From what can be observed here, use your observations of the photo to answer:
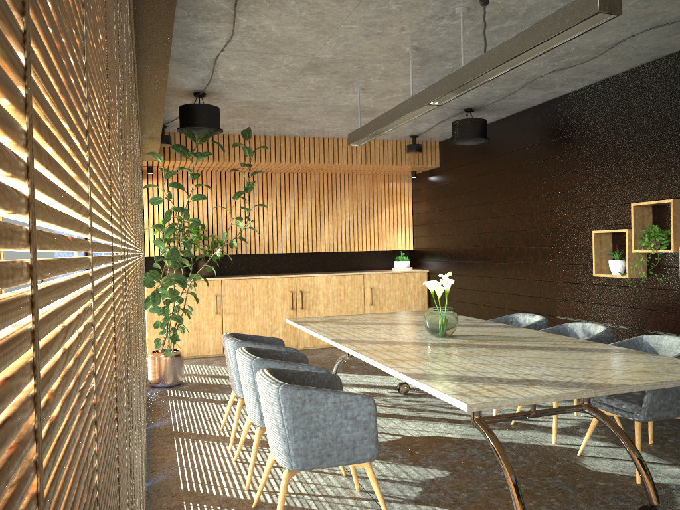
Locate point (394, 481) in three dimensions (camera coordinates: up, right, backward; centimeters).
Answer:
(-164, 39, -427)

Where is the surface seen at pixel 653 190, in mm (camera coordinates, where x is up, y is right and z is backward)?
(642, 3141, -5896)

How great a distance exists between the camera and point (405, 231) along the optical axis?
1123 cm

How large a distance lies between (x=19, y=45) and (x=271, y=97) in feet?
22.6

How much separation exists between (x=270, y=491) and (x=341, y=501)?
0.53m

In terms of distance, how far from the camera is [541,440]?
16.6 ft

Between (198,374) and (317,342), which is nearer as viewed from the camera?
(198,374)

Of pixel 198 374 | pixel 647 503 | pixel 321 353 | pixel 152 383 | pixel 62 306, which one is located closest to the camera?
pixel 62 306

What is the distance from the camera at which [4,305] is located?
241mm

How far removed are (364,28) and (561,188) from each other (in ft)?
11.9

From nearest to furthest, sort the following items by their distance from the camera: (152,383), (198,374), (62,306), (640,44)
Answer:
(62,306)
(640,44)
(152,383)
(198,374)

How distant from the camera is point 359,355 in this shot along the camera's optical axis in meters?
4.27

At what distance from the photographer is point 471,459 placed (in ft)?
15.3

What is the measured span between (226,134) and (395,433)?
5.54m

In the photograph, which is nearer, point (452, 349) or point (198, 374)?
point (452, 349)

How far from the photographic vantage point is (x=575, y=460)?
4.59 m

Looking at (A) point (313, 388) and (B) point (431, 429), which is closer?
(A) point (313, 388)

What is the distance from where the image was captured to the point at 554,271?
738cm

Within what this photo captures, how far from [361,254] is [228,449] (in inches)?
255

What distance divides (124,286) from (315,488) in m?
3.11

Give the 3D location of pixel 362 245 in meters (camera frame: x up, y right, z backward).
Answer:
(0.18, 0.41, -10.97)

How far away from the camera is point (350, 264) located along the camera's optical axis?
436 inches

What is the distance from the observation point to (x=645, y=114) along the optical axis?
5.98 m
